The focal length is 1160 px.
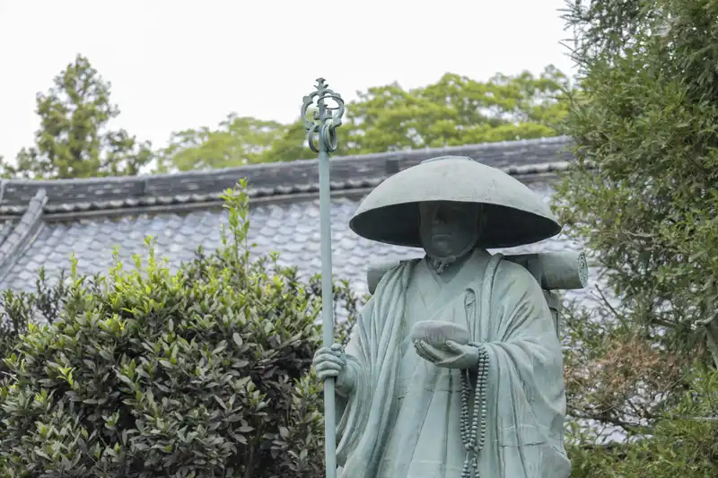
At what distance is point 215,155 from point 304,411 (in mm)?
17967

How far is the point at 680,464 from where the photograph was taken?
785 centimetres

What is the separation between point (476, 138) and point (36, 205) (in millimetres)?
9175

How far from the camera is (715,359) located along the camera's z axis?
851cm

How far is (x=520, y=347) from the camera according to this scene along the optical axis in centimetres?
556

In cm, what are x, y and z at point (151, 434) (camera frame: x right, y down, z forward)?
(-159, 150, 886)

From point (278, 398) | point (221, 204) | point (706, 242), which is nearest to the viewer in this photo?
point (706, 242)

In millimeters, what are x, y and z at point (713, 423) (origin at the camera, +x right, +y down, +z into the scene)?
(2415, 1258, 7871)

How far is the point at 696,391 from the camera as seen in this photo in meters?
8.23

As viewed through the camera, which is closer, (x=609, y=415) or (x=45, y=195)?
(x=609, y=415)

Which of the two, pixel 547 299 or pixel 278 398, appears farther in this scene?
pixel 278 398

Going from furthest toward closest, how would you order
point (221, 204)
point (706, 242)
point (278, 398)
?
point (221, 204) → point (278, 398) → point (706, 242)

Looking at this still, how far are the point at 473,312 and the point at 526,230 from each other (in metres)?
0.74

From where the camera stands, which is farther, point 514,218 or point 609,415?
point 609,415

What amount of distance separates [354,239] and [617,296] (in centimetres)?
511

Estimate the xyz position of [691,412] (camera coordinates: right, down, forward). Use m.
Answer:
(2.29, 1.20, 7.98)

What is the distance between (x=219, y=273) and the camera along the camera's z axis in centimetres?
1068

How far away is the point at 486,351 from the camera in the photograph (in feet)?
17.8

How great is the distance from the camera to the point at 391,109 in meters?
23.2

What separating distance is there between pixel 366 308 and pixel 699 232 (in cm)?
317

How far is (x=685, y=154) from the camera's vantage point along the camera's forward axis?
8.59 metres

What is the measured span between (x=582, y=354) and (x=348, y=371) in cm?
420

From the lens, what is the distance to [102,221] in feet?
52.6
